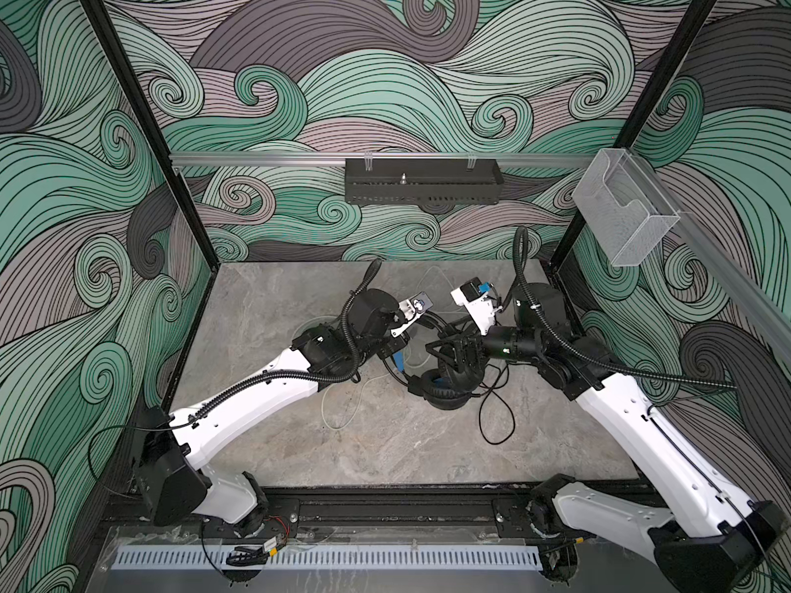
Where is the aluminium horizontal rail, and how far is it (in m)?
(524, 157), 0.981 m
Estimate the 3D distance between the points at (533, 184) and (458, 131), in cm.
30.1
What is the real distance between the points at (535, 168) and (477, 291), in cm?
63.2
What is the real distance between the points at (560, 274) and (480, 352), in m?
0.870
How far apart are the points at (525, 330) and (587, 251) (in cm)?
75.0
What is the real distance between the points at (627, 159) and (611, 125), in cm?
10.2
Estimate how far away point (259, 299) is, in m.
1.154
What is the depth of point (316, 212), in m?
1.147
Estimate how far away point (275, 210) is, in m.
1.139
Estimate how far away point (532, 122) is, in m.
0.926
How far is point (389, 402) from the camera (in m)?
0.921
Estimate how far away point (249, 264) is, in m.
1.254
